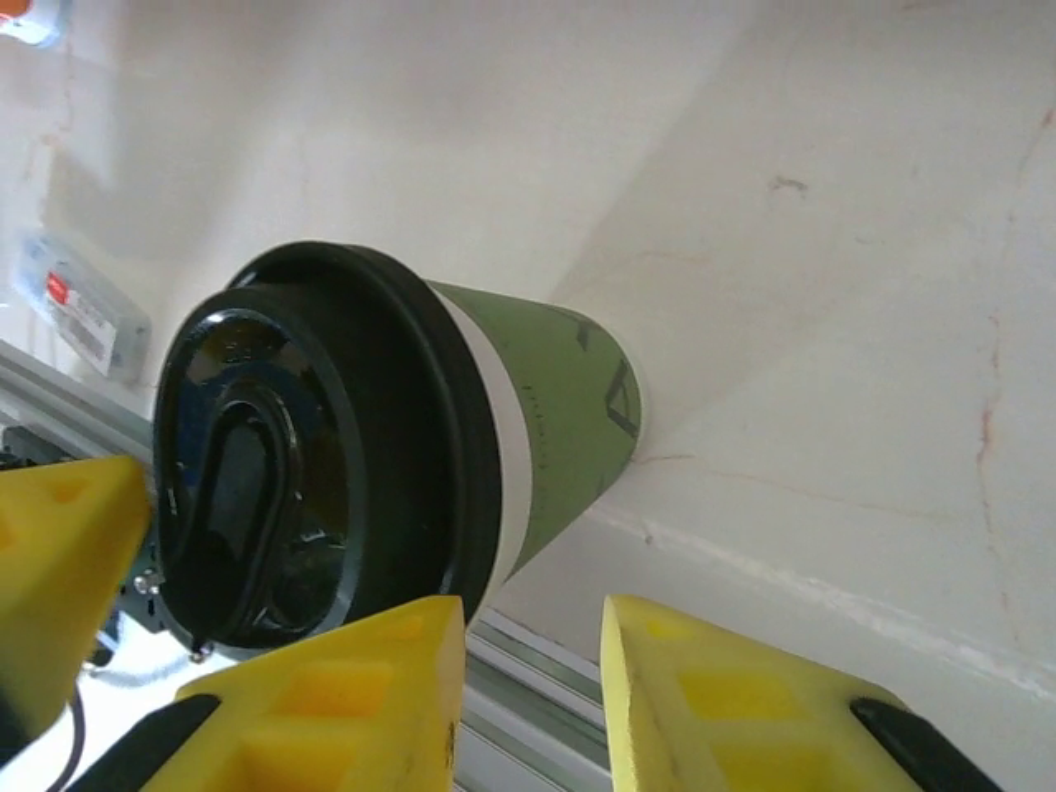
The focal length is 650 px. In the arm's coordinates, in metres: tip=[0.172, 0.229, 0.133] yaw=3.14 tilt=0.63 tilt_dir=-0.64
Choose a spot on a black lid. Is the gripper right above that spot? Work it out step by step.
Black lid: pixel (327, 446)
Spot straight below the gripper: (732, 468)
Offset right in the picture ≈ -0.036 m
Offset up in the picture ≈ 0.024 m
Picture right, in the arm's axes = (cos(yaw), sin(yaw)) = (cos(3.14), sin(3.14)) = (-1.000, 0.002)
Picture up, in the arm's axes = (-sin(yaw), cos(yaw)) = (-0.002, -1.000)
Move = offset right · picture right + offset up · picture up = -0.036 · (-1.000, 0.002) + 0.024 · (-0.002, -1.000) = (0.036, -0.024) m
Target = tip + move = (0.172, 0.229) + (0.036, -0.024) = (0.208, 0.205) m
Distance to move = √(0.036² + (-0.024)²) = 0.043 m
Lined up (within 0.02 m)? 0.043 ≥ 0.02, so no
